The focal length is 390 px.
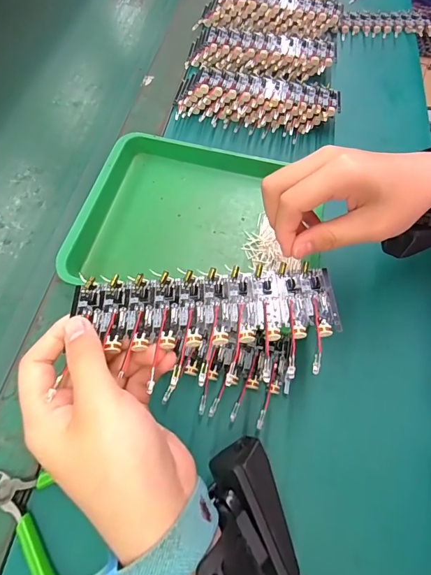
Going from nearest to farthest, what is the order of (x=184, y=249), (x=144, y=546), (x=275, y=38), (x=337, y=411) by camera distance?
(x=144, y=546) → (x=337, y=411) → (x=184, y=249) → (x=275, y=38)

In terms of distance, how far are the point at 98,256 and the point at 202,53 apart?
270 mm

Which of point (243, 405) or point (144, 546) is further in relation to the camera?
point (243, 405)

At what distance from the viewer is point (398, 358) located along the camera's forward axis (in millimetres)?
335

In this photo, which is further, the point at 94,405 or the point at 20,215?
the point at 20,215

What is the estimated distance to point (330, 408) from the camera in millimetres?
322

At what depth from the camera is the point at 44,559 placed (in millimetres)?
302

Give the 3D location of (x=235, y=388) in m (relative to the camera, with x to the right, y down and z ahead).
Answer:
(0.018, 0.065, 0.327)

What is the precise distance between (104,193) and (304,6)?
363 millimetres

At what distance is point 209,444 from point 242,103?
0.32 m

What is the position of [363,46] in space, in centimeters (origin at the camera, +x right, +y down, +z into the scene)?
(20.6, -33.2, 44.7)

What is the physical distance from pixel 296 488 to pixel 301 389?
5.8 centimetres

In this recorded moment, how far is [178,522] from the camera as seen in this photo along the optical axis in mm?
214

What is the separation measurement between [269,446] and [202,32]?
0.46m

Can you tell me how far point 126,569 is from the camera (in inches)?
8.20

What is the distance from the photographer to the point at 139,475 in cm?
20.8

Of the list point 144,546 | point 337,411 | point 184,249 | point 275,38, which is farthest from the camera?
point 275,38

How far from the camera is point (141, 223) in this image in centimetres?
37.0

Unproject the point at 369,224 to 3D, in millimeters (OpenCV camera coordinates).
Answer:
(97, -43, 234)

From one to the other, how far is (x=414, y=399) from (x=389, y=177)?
0.18 m

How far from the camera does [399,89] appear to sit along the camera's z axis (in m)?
0.43

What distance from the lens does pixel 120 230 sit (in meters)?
0.37

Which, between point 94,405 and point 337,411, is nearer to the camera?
point 94,405
